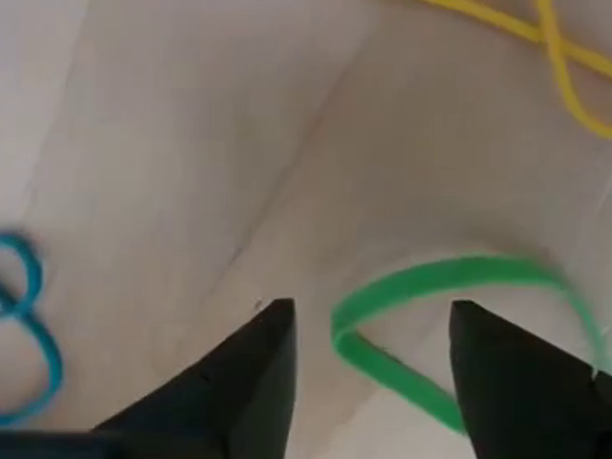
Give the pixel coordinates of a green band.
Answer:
(464, 271)

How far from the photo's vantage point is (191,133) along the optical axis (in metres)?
0.100

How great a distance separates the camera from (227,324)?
0.120 m

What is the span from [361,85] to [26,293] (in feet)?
0.303

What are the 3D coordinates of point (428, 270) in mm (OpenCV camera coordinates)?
(25, 8, 106)

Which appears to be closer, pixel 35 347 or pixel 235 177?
pixel 235 177

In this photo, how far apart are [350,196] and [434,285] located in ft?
0.084

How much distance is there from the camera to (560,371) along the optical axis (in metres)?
0.072

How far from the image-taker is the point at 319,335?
0.388 ft

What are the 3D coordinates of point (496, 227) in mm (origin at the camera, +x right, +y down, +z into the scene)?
(36, 0, 100)

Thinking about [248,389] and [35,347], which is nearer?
[248,389]

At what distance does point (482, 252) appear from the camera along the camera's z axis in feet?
0.336

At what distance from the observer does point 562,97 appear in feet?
0.286

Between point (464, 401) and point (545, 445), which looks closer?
point (545, 445)

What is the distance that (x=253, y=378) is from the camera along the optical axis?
0.231ft

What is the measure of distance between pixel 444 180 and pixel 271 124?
3.3cm

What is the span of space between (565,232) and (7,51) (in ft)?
0.359

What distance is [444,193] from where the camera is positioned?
0.322ft
